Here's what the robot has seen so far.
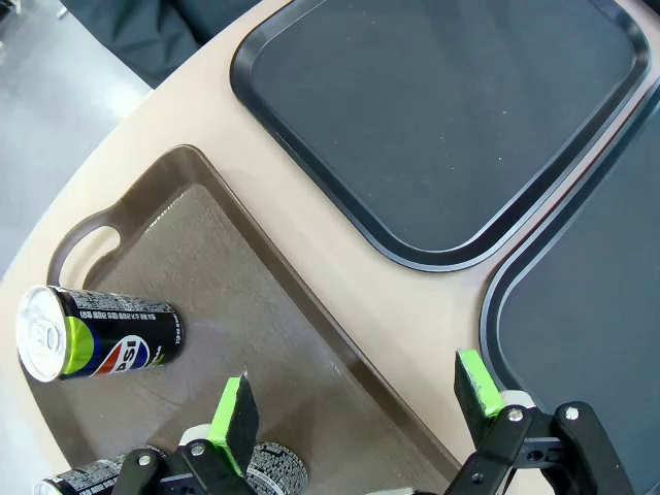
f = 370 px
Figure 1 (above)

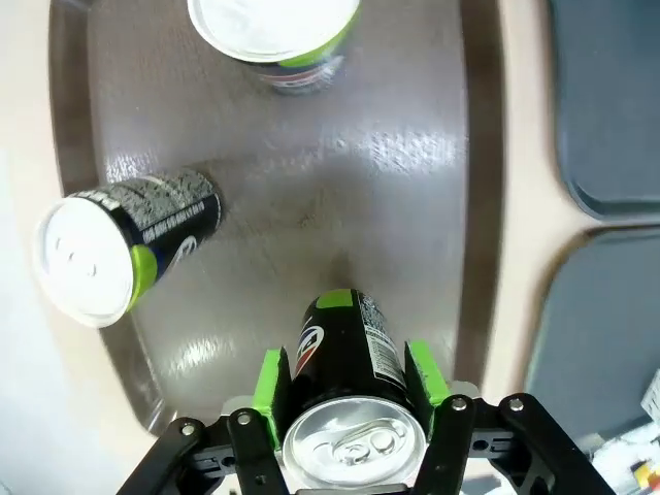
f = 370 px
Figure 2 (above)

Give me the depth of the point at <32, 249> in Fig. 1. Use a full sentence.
Measured from the camera, the point at <32, 249> in Fig. 1 is 30.5cm away.
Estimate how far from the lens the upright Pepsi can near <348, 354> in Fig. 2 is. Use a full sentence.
The distance between the lens and the upright Pepsi can near <348, 354> in Fig. 2 is 13.5cm.
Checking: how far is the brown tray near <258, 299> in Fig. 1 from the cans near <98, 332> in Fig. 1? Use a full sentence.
The distance separating the brown tray near <258, 299> in Fig. 1 and the cans near <98, 332> in Fig. 1 is roughly 11.2cm.
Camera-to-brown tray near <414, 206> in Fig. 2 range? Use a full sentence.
The camera's distance to the brown tray near <414, 206> in Fig. 2 comes out to 23.3cm.
